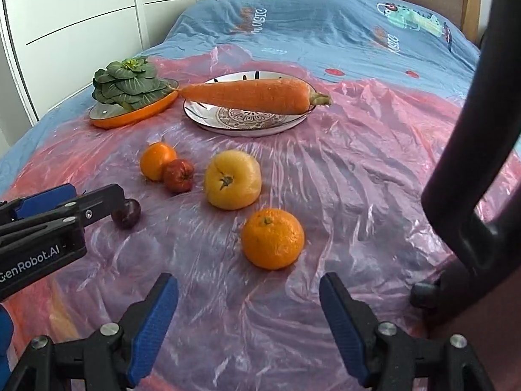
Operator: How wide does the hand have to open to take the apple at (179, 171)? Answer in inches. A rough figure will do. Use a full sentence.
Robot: The apple at (179, 171) measures 1 inch across.
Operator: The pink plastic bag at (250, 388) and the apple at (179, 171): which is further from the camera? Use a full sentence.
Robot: From the camera's viewpoint, the farther of the pink plastic bag at (250, 388) and the apple at (179, 171) is the apple.
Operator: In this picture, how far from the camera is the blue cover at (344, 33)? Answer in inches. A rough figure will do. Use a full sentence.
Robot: From the look of it, the blue cover at (344, 33) is 29 inches from the camera.
